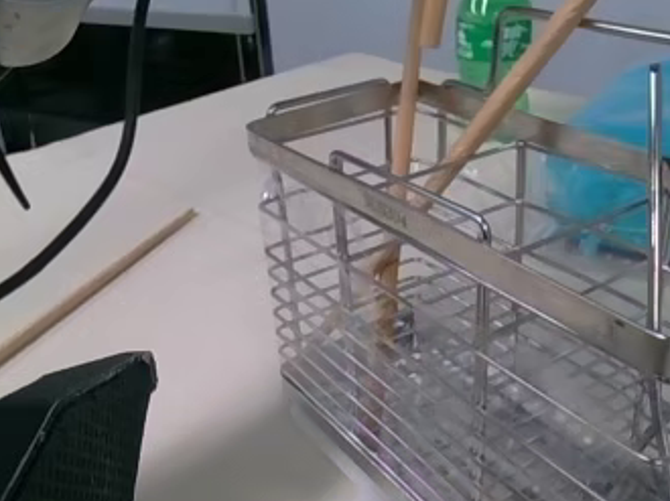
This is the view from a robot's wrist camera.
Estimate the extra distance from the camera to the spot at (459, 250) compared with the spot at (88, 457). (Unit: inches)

5.2 in

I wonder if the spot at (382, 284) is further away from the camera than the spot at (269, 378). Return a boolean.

false

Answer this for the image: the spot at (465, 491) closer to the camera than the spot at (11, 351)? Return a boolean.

true

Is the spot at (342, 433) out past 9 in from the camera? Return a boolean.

true

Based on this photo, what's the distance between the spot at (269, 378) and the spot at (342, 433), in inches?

3.3 in

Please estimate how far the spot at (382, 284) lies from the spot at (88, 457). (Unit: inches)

7.5 in

